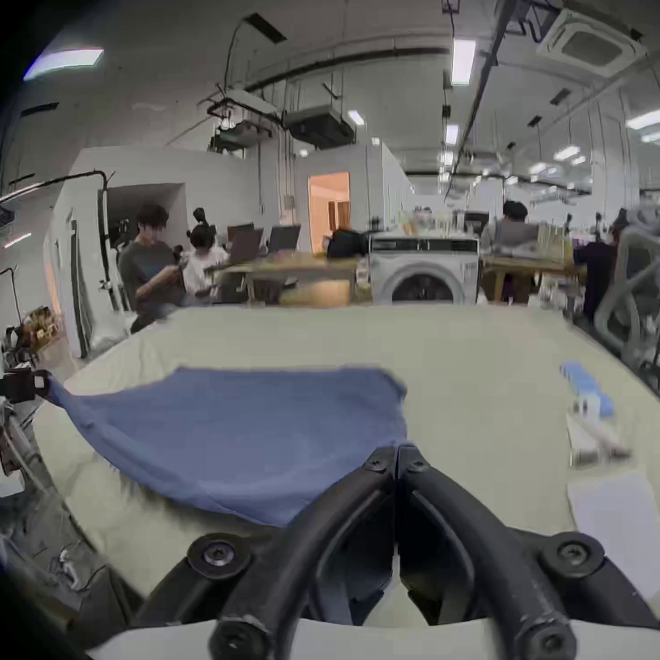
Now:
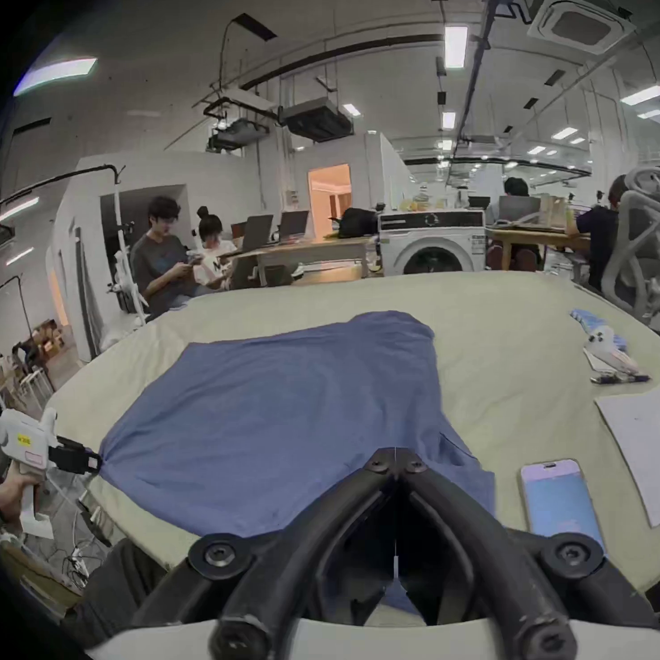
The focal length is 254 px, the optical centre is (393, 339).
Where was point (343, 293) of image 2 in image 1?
[325, 323]
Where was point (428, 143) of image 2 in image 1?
[430, 155]
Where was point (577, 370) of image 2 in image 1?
[557, 441]
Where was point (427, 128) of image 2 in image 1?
[430, 140]
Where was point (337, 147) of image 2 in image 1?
[338, 155]
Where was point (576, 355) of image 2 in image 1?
[559, 421]
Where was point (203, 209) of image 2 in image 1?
[199, 210]
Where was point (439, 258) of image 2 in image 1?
[431, 281]
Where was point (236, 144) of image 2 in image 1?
[238, 145]
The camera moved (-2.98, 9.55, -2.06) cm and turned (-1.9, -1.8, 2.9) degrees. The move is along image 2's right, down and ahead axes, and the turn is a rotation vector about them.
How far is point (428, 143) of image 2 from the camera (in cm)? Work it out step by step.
Same point in image 1: (430, 155)
Lens distortion: too large to triangulate
Estimated depth ≈ 541.8 cm
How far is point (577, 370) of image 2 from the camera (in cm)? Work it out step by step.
Same point in image 1: (557, 441)
Lens distortion: too large to triangulate
Estimated depth ≈ 36.1 cm
